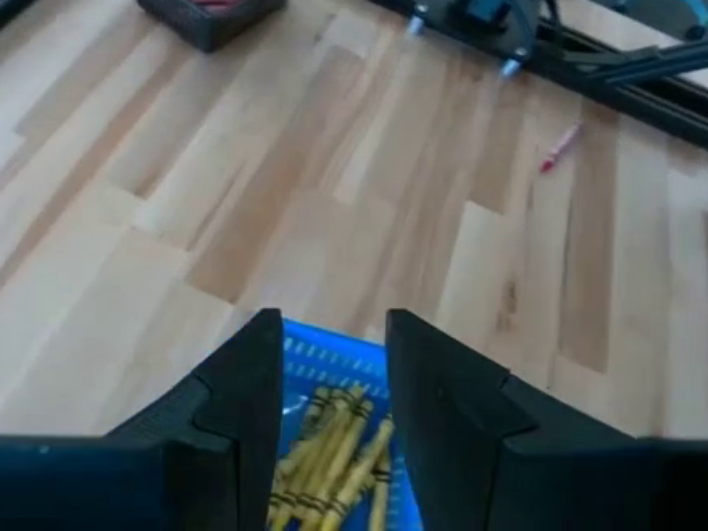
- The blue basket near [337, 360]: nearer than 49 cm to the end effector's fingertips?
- Yes.
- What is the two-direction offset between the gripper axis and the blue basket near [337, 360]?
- Right by 1.6 cm and down by 11.1 cm.
